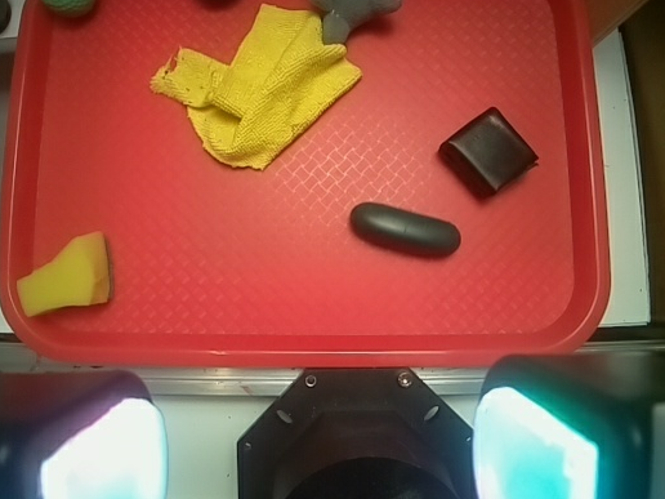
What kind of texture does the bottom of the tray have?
It has a raised, woven-looking crisscross texture.
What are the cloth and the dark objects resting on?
They are resting on a red tray with rounded corners and a raised rim.
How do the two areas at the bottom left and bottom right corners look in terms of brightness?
Very bright and overexposed
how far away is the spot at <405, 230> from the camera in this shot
28.5 cm.
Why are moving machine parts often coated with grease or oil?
Grease or oil reduces friction and wear between the parts.
